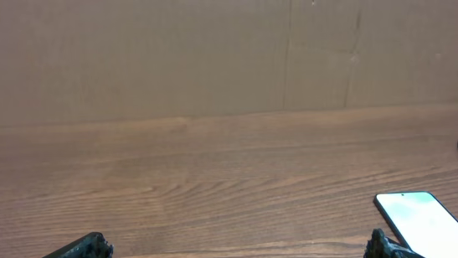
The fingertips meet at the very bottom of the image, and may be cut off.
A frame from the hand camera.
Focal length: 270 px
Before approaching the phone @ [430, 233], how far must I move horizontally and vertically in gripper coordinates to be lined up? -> right by 21.0 cm and down by 14.0 cm
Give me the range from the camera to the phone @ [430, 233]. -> 29.8 cm
